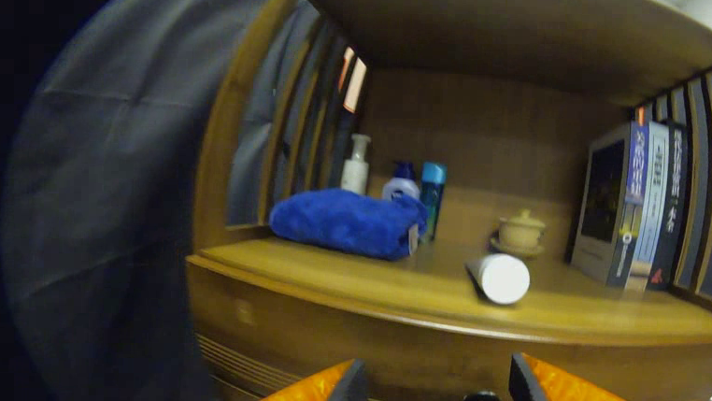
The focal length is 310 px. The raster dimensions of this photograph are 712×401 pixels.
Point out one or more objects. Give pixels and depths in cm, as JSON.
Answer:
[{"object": "countertop", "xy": [414, 293], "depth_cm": 22.0}, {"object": "small lidded cup", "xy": [520, 231], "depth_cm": 41.0}, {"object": "white cylindrical container", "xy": [500, 276], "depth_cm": 20.0}, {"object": "folded blue towel", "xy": [348, 222], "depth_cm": 32.8}, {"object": "blue container", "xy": [433, 197], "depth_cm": 48.2}]

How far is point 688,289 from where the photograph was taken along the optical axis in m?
0.18

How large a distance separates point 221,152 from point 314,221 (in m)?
0.14

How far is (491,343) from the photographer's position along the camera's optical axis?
0.508 ft

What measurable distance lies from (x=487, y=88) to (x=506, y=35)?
165 mm

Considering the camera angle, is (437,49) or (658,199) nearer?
(658,199)

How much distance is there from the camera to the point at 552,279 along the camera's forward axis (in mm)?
291

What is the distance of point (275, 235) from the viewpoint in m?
0.38

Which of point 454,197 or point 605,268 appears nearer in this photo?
point 605,268

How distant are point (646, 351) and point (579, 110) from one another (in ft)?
1.68

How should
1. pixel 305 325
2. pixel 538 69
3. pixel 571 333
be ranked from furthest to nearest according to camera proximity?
pixel 538 69 > pixel 305 325 > pixel 571 333

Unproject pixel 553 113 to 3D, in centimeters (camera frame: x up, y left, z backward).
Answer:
(20.3, -34.7, -46.4)

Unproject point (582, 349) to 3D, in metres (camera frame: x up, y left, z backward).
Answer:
(-0.108, -0.141, -0.134)

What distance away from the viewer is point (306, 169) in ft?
1.48

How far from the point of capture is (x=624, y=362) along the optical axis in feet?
0.39

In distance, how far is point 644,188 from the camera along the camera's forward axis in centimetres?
25.1

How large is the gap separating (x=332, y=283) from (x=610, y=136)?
0.43 metres

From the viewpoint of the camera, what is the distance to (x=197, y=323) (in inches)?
9.82
